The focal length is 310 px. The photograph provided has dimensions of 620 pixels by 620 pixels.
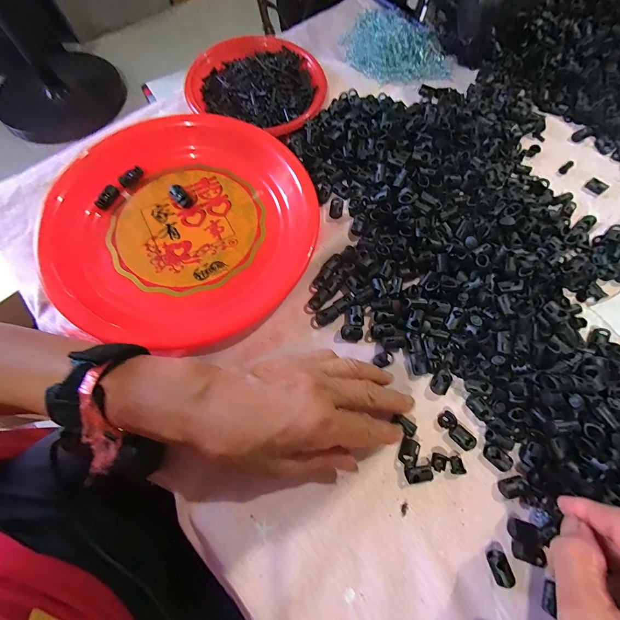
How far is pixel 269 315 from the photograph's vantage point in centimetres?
28.7

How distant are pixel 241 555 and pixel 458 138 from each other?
44.2cm

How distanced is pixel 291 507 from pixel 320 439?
83 mm

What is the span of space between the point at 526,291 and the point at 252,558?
0.314 meters

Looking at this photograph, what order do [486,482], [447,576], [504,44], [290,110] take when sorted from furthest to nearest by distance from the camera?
1. [504,44]
2. [290,110]
3. [486,482]
4. [447,576]

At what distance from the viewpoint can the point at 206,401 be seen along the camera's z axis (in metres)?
0.197

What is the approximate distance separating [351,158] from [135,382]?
29.8cm

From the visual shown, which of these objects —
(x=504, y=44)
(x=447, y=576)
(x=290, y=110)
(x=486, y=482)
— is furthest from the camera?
(x=504, y=44)

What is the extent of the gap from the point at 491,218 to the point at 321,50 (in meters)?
0.322

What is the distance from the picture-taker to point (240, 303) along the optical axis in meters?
0.288

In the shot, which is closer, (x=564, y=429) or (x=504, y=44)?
(x=564, y=429)

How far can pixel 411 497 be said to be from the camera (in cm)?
24.3

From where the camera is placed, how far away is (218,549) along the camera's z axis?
0.227m

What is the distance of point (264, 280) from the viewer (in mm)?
298

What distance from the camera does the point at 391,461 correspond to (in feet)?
0.823

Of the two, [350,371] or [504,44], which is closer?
[350,371]

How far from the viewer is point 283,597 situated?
0.216m

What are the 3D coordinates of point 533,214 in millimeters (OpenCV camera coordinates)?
(230, -98, 316)

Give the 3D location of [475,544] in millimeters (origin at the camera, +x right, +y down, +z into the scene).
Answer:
(126, 178, 233)

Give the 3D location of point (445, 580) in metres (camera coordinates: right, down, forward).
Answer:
(0.098, 0.197, 0.223)

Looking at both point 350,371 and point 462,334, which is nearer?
point 350,371

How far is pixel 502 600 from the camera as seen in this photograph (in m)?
0.222

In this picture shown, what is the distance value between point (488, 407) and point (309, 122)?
1.137ft
